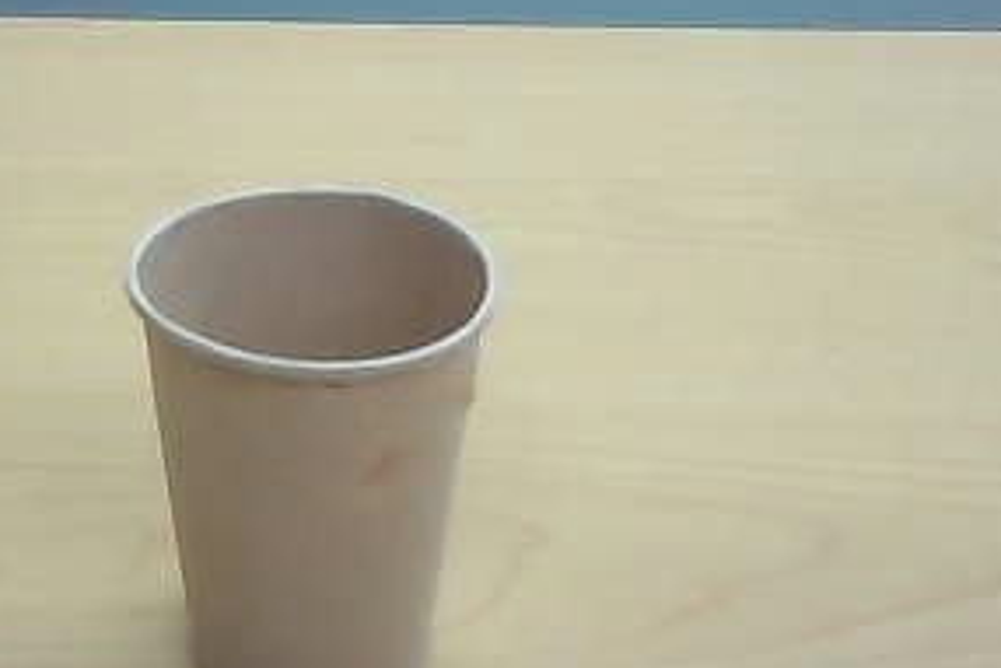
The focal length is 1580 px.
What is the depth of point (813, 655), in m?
0.35
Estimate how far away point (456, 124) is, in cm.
61.9
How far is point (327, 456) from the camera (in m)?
0.29
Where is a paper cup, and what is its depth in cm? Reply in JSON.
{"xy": [306, 459], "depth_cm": 28.9}
